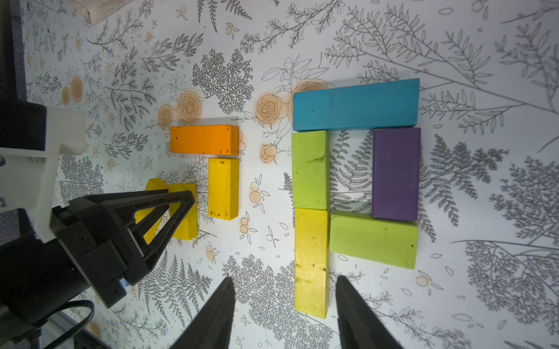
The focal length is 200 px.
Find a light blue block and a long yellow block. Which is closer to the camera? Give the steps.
Light blue block: pixel (375, 106), depth: about 14.0 cm
Long yellow block: pixel (311, 220), depth: about 16.5 cm
Comparison: 14.0 < 16.5
Closer: light blue block
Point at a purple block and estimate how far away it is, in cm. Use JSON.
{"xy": [396, 147], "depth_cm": 13.6}
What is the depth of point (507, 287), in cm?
12.9
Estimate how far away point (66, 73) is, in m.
0.336
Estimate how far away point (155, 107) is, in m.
0.253
